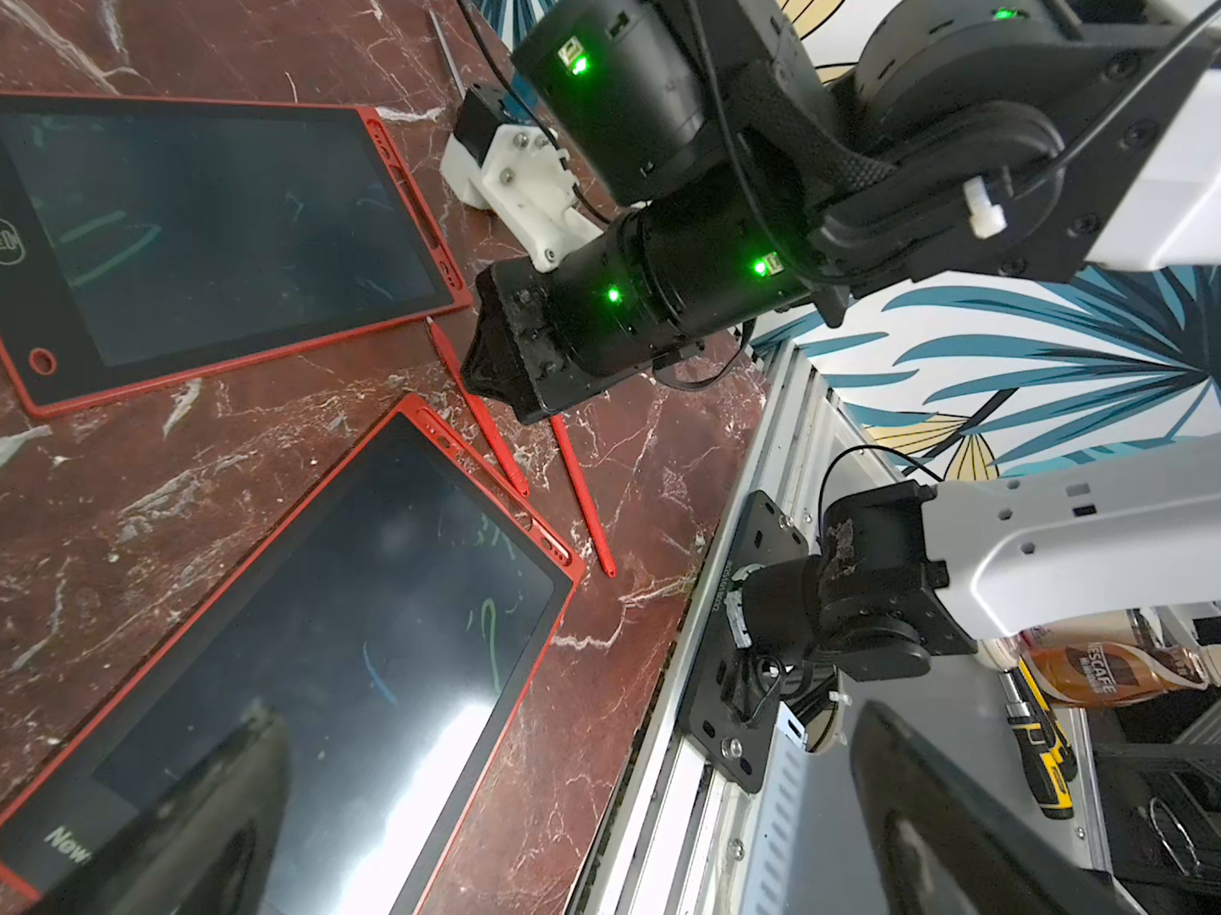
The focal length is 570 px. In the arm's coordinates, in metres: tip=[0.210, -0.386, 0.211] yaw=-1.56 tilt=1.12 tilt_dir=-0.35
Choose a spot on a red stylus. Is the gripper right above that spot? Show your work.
Red stylus: at (438, 338)
Spot straight below the gripper: (284, 747)
Error right in the picture ≈ 0.039 m
Error up in the picture ≈ 0.206 m
Picture right, in the arm's axes = (cos(yaw), sin(yaw)) = (cos(-1.56), sin(-1.56)) = (0.011, -1.000)
Picture up, in the arm's axes = (-sin(yaw), cos(yaw)) = (1.000, 0.011)
Move = error right * picture right + error up * picture up = 0.039 * (0.011, -1.000) + 0.206 * (1.000, 0.011) = (0.206, -0.037) m
Goal = tip + move = (0.210, -0.386) + (0.206, -0.037) = (0.416, -0.423) m
Distance to move = sqrt(0.206^2 + (-0.037)^2) = 0.209 m
Lined up (within 0.02 m)? 0.209 >= 0.02, so no
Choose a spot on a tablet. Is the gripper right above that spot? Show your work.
Tablet: at (173, 240)
Spot straight below the gripper: (284, 747)
Error right in the picture ≈ -0.100 m
Error up in the picture ≈ 0.199 m
Picture right, in the arm's axes = (cos(yaw), sin(yaw)) = (cos(-1.56), sin(-1.56)) = (0.011, -1.000)
Picture up, in the arm's axes = (-sin(yaw), cos(yaw)) = (1.000, 0.011)
Move = error right * picture right + error up * picture up = -0.100 * (0.011, -1.000) + 0.199 * (1.000, 0.011) = (0.198, 0.102) m
Goal = tip + move = (0.210, -0.386) + (0.198, 0.102) = (0.408, -0.284) m
Distance to move = sqrt(0.198^2 + 0.102^2) = 0.223 m
Lined up (within 0.02 m)? 0.223 >= 0.02, so no
